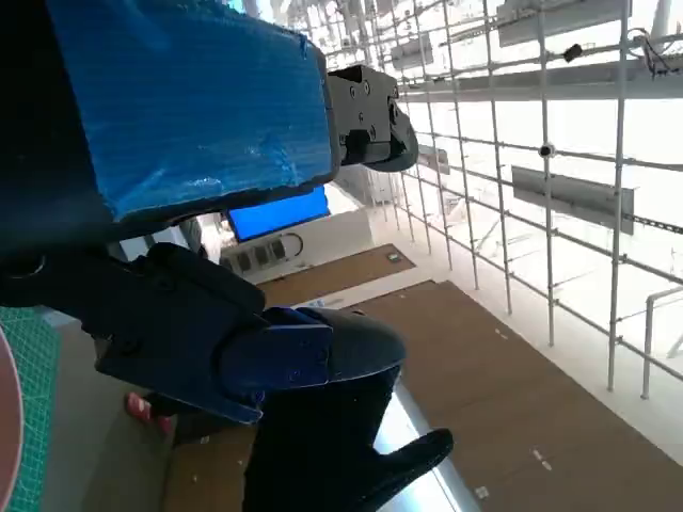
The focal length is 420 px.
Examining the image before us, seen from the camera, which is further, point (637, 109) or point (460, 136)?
point (460, 136)

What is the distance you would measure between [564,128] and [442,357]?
1748 millimetres

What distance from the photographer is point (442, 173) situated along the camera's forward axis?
436.1cm

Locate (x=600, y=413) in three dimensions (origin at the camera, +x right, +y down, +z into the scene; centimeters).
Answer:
(143.7, 85.5, 229.0)

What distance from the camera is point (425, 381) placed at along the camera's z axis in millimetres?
2762

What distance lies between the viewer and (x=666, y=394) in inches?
92.23

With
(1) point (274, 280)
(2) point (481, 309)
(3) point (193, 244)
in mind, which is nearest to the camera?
(3) point (193, 244)

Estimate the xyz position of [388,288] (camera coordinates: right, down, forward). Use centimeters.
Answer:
(46.2, 28.3, 398.2)

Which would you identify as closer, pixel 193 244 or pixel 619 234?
pixel 193 244

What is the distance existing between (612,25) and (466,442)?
2.377 metres

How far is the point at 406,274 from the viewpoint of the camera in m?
4.199

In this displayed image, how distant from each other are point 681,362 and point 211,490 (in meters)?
2.755

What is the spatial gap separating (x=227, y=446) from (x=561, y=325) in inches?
96.51

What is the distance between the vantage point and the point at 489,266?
12.820 ft

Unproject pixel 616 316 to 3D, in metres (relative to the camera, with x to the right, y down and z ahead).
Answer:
(1.838, 0.384, 2.761)

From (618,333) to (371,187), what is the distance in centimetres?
327.4

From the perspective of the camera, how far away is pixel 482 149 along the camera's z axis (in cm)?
364.3

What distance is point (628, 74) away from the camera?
2.161 m

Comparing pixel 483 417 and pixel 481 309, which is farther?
pixel 481 309

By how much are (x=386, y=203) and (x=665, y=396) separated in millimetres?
3647

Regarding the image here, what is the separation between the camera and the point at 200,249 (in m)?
1.304

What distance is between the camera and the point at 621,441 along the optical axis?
2116 mm

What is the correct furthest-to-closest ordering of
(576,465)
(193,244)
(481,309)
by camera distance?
1. (481,309)
2. (576,465)
3. (193,244)
